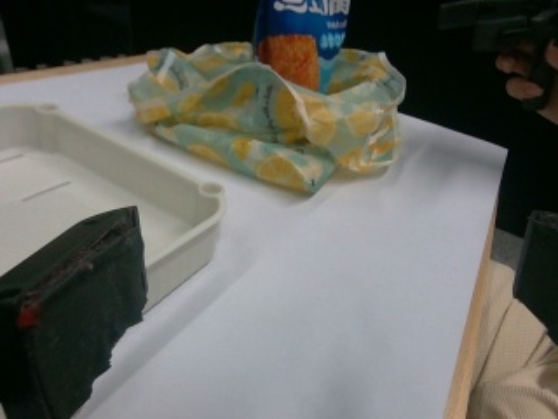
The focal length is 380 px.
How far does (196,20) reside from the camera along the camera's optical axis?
1515mm

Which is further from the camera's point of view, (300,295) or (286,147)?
(286,147)

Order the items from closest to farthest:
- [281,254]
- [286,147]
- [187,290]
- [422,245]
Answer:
1. [187,290]
2. [281,254]
3. [422,245]
4. [286,147]

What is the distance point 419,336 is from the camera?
0.714 ft

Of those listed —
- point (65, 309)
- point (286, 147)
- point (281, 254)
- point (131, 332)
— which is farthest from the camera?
point (286, 147)

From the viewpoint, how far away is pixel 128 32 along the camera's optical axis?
156.7 cm

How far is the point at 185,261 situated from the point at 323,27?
0.29 metres

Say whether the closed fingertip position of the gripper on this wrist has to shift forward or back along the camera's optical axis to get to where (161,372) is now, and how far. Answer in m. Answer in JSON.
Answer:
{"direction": "forward", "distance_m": 0.065}

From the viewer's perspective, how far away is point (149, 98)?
0.35m

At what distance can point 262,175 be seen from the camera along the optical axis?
12.75 inches

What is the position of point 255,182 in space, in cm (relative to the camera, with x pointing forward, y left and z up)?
(33.1, 2.0, 2.3)

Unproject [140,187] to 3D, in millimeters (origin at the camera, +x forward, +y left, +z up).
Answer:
(277, 99, 16)

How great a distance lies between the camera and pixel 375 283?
9.80 inches

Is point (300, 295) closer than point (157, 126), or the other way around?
point (300, 295)

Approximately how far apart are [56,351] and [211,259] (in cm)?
18.3

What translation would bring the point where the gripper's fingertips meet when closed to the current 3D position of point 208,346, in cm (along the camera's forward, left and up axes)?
(8.1, 5.0, -6.2)

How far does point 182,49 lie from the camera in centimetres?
151.2

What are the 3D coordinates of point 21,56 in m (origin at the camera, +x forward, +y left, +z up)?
(2.091, 1.386, 0.824)

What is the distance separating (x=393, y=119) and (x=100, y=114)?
0.31 meters

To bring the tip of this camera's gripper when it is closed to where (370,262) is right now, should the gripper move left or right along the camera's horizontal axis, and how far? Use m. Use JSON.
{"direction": "right", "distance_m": 0.051}

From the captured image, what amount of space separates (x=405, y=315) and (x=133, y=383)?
15.5cm

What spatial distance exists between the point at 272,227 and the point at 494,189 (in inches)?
10.35

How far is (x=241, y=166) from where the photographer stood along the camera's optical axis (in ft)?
1.08

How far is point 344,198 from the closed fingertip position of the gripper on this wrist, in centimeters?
22.5

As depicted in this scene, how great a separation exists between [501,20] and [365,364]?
30.6cm

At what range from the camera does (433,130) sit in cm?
52.3

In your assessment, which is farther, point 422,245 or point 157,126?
point 157,126
